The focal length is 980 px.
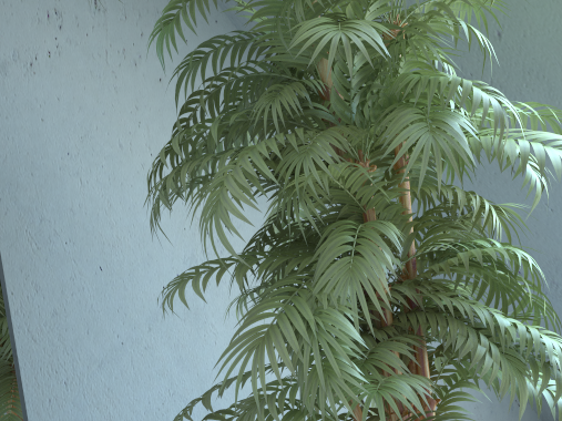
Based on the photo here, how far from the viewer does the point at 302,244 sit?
7.03 ft

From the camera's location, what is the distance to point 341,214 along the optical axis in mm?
1941

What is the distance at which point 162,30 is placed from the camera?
216 cm

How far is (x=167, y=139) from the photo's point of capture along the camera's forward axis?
118 inches

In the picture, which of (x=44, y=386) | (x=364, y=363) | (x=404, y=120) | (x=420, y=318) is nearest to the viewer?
(x=404, y=120)

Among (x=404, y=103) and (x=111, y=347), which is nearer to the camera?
(x=404, y=103)

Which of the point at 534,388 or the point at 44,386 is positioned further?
the point at 44,386

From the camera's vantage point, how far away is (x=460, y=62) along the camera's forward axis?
279cm

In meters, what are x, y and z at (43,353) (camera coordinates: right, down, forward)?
(-0.65, 0.39, 2.67)

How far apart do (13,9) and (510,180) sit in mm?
1541

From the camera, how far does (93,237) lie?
2.80 metres

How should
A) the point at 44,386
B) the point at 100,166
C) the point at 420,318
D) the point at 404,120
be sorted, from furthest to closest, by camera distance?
the point at 100,166, the point at 44,386, the point at 420,318, the point at 404,120

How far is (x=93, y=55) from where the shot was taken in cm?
289

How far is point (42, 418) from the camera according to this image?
8.66 feet

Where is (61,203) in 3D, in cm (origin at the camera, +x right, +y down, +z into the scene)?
(-62, -2, 276)

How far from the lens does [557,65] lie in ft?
8.56

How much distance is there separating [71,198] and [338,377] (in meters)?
1.39

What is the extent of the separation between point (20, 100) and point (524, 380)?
63.4 inches

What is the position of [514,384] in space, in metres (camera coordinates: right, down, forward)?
(0.42, 0.32, 1.79)

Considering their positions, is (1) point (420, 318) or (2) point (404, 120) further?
(1) point (420, 318)

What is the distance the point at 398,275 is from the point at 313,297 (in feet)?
1.35

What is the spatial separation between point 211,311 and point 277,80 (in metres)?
1.09

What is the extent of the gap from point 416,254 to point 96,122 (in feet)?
3.94
